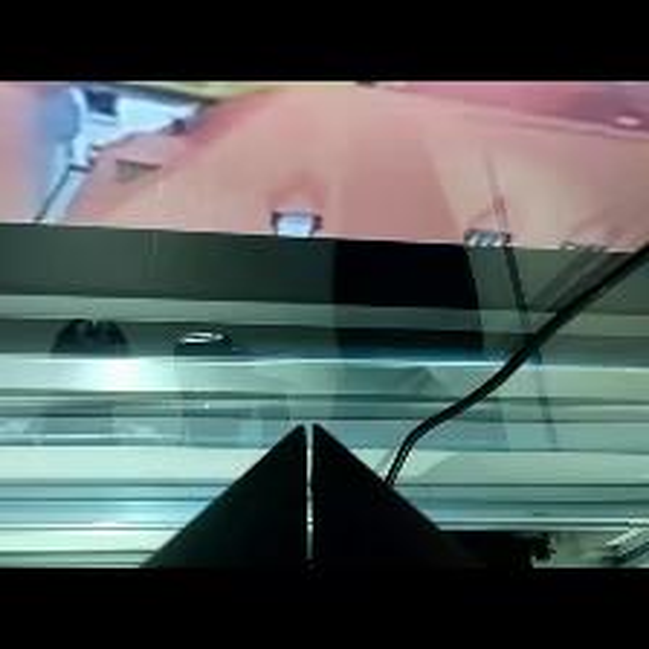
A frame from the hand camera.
(1) Is the spot at (x=578, y=198) nearer to the camera than the spot at (x=357, y=111), or the other way round?
A. the spot at (x=357, y=111)
B. the spot at (x=578, y=198)
Solution: A
(2) Which one is closer up, the spot at (x=465, y=99) or the spot at (x=36, y=259)?
A. the spot at (x=36, y=259)
B. the spot at (x=465, y=99)
Solution: B
(3) Compared to the spot at (x=76, y=198), how much farther from the lens is the spot at (x=198, y=389)?
A. 6.3 cm
B. 18.3 cm
C. 10.7 cm
D. 3.7 cm
Solution: B
(4) The spot at (x=482, y=311): more than 60 cm from the lens or not?
A. Yes
B. No
Solution: B
(5) Checking: how far is the spot at (x=36, y=259) from the spot at (x=198, y=389)?
A. 7.0 cm
B. 11.5 cm
Solution: B
(6) Measure the straight-line distance from the spot at (x=465, y=99) to the spot at (x=482, y=311).
A. 23.7 cm
B. 13.2 cm
Solution: A
